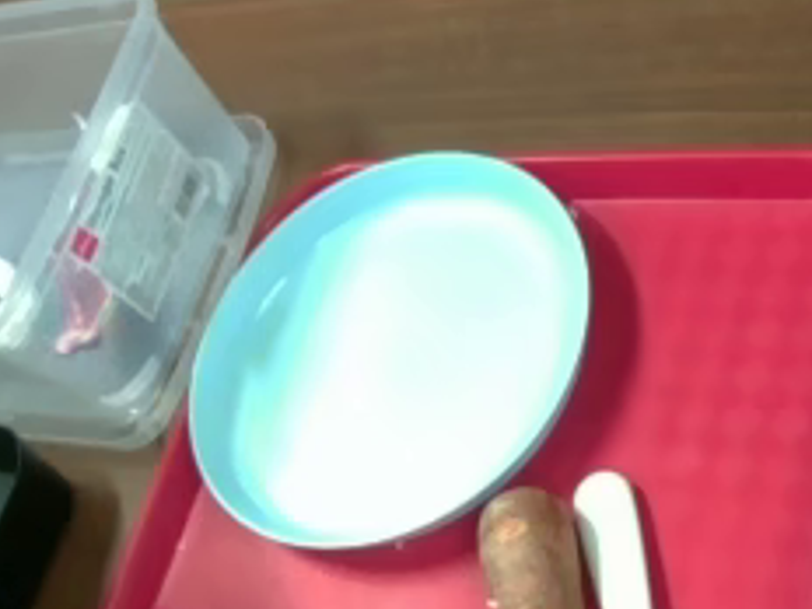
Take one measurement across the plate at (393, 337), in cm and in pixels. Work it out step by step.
True size ≈ 18.4 cm
Edge pixels: (259, 531), (528, 173)
Size in pixels = √((528 - 259)² + (531 - 173)²) = 448 px
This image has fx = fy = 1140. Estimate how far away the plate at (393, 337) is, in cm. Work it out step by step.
Depth = focal length · true size / size in pixels = 1140 · 18.4 / 448 = 46.8 cm
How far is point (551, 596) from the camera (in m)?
0.38
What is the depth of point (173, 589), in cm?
48.5
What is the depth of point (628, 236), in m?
0.46
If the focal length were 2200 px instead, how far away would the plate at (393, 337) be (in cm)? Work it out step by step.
Depth = focal length · true size / size in pixels = 2200 · 18.4 / 448 = 90.4 cm
